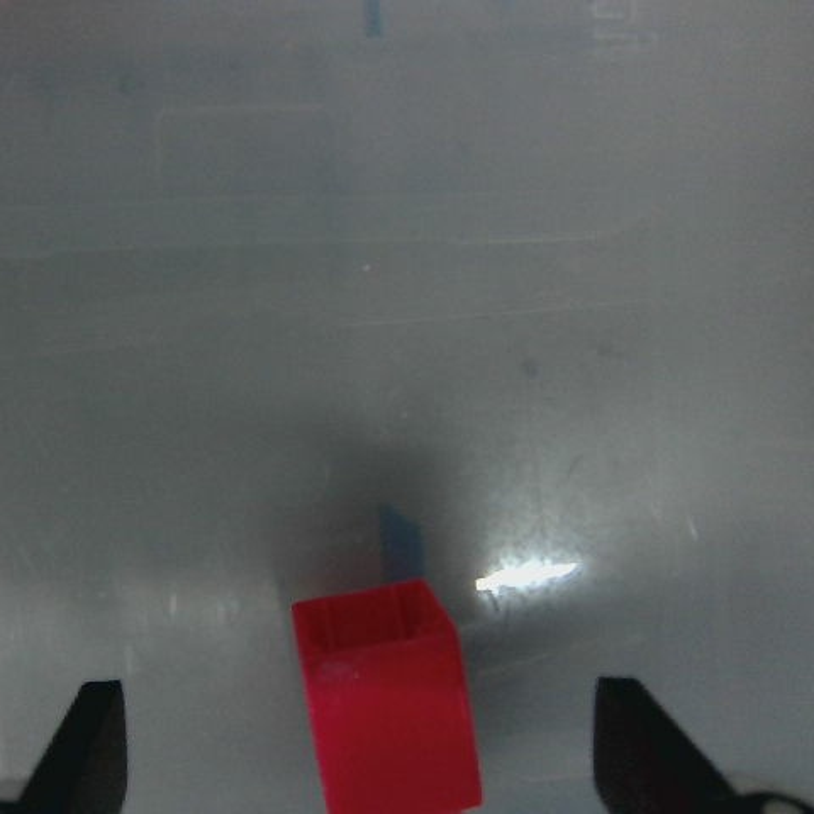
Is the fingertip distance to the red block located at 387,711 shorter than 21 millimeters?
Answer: yep
